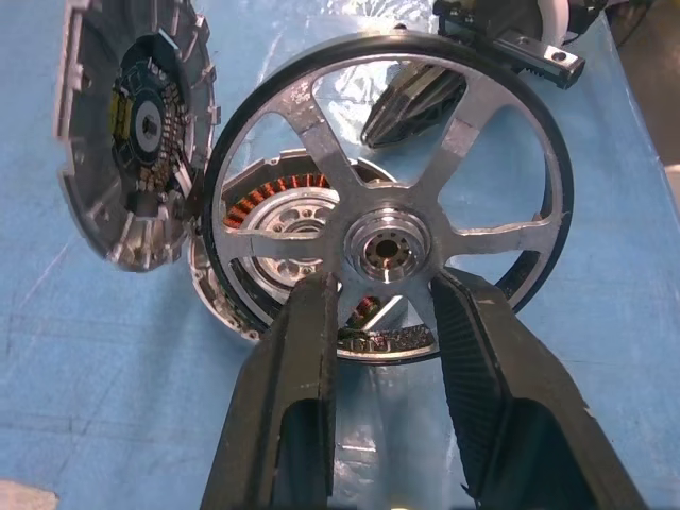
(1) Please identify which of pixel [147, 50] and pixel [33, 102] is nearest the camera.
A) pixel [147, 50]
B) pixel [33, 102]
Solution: A
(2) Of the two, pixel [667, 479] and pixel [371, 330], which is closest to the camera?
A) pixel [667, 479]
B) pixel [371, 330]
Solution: B
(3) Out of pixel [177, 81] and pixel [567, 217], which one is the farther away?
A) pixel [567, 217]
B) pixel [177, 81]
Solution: B
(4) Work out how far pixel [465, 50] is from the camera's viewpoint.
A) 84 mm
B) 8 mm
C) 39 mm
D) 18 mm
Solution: A
